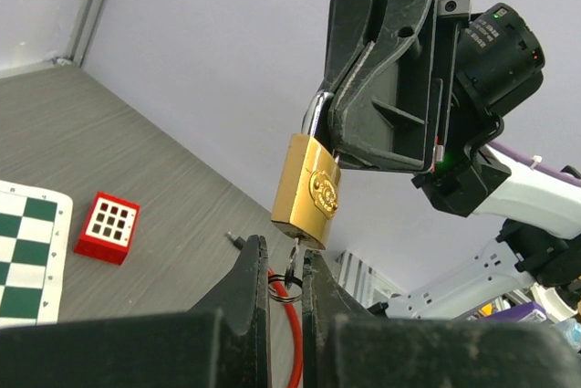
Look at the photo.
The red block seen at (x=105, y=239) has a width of 0.064 meters.
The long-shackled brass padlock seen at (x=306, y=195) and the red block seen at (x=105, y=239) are 0.485 meters apart.
